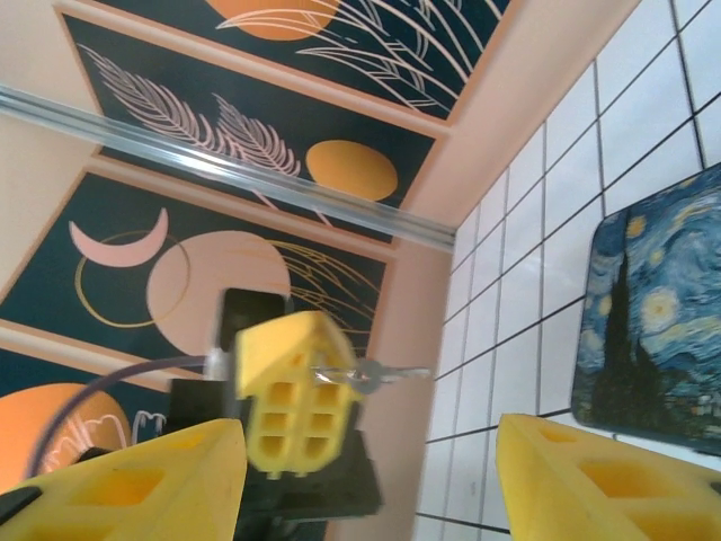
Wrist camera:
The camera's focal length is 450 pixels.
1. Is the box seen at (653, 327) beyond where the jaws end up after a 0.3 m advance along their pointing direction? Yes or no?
No.
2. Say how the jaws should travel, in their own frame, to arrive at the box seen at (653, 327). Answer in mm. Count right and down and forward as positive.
140, 46, 113
